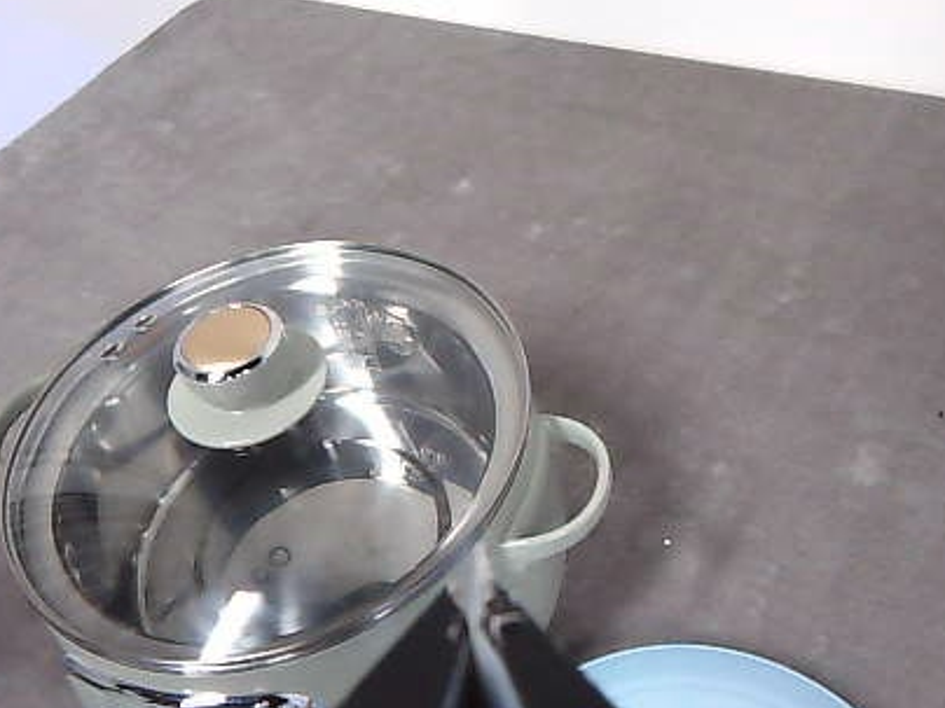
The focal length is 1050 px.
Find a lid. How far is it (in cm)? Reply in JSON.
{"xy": [246, 529], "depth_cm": 58.2}
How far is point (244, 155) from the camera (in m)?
0.86
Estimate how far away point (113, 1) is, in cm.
120.6
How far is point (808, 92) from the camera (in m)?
0.79
